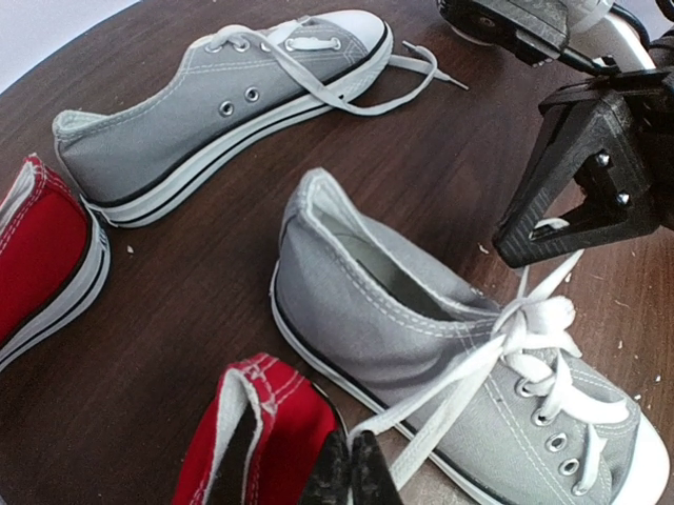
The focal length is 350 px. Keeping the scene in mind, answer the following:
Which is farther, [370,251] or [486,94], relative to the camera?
[486,94]

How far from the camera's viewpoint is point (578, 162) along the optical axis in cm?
11.9

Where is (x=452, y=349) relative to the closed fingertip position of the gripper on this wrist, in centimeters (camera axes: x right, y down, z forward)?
(3.6, -2.3, 2.4)

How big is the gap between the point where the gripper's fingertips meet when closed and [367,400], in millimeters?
52

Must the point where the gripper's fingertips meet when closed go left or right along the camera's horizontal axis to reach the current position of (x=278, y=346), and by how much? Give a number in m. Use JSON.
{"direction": "left", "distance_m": 0.034}

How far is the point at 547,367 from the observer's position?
108 millimetres

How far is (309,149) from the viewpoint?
0.219 meters

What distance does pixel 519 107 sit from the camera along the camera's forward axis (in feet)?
0.920

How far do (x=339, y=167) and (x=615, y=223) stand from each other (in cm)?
15.8

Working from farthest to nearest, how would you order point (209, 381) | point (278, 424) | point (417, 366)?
point (209, 381) > point (417, 366) > point (278, 424)

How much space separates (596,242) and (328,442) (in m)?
0.139

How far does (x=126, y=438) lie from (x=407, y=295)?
146 millimetres

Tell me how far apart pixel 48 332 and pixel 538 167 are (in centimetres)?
25.6

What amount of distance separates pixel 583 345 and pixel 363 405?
14.7 cm

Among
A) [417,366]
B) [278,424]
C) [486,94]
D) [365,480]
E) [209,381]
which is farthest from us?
[486,94]

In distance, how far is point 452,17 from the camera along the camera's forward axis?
130 mm

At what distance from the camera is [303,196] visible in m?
0.111

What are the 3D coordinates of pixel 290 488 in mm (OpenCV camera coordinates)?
(-19, 74, 100)

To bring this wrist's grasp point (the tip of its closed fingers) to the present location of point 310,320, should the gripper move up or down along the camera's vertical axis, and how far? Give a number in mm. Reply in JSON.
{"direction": "up", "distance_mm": 31}

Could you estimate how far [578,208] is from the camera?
5.91 inches

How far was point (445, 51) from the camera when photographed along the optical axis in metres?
0.303

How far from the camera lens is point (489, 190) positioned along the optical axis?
0.227 m

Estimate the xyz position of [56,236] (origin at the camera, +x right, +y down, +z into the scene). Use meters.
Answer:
(-0.129, -0.012, 0.121)

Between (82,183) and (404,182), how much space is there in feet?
0.608

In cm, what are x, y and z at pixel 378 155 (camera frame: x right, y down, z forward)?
(2.1, -7.1, 22.5)

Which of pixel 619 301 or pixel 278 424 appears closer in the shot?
pixel 278 424

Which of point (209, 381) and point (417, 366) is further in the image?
point (209, 381)
